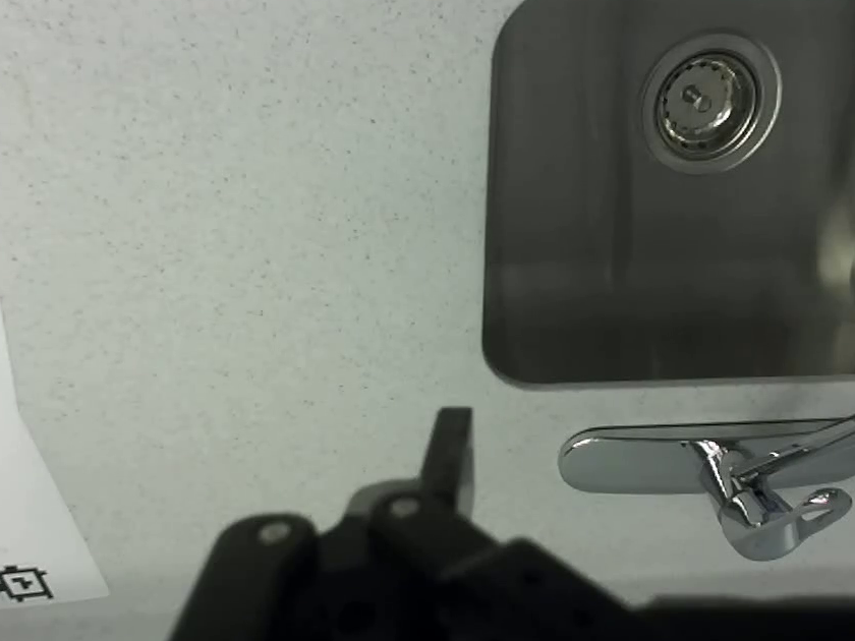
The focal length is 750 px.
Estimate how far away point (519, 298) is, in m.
0.65
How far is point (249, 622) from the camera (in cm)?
9.1
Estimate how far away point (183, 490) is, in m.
0.55
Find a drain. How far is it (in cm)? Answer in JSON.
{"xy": [715, 78], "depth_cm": 59.1}
